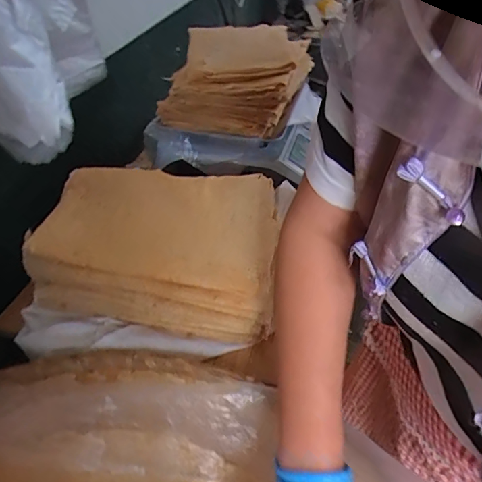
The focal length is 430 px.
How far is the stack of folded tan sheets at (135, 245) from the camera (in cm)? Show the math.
Opposite edges: (22, 255), (274, 255)
Physical size ~ 34.1 cm
Apparent size = 274 - 22 = 252 px
Depth = focal length * physical size / apparent size = 430 * 34.1 / 252 = 58.2 cm
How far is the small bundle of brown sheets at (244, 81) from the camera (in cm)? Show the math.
Opposite edges: (170, 78), (306, 78)
Physical size ~ 25.0 cm
Apparent size = 306 - 170 = 136 px
Depth = focal length * physical size / apparent size = 430 * 25.0 / 136 = 79.0 cm
